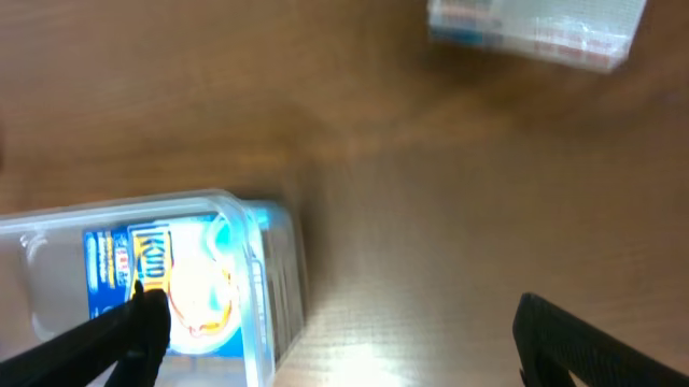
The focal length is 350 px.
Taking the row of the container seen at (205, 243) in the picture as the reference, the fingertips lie below it.
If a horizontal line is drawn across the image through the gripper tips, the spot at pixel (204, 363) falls below it.
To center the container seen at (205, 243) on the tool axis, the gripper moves 93 mm to the left and 58 mm down.
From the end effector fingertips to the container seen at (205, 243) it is 168 mm.
